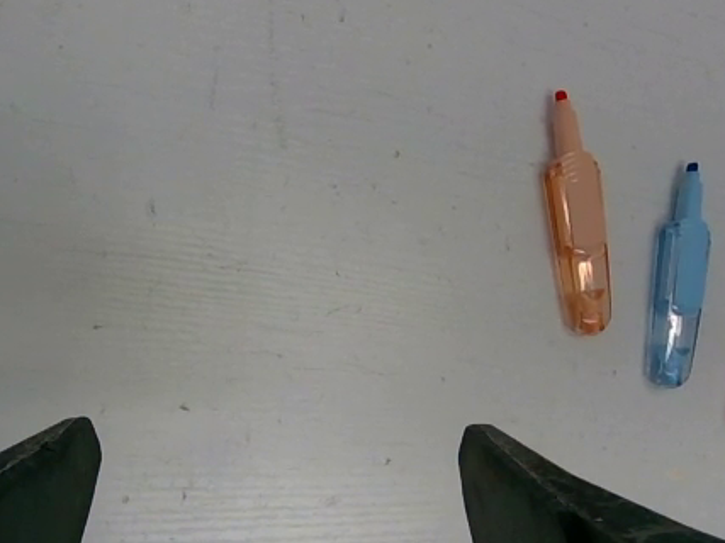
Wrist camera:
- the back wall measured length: no back wall in view
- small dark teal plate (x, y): no small dark teal plate in view
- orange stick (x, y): [578, 236]
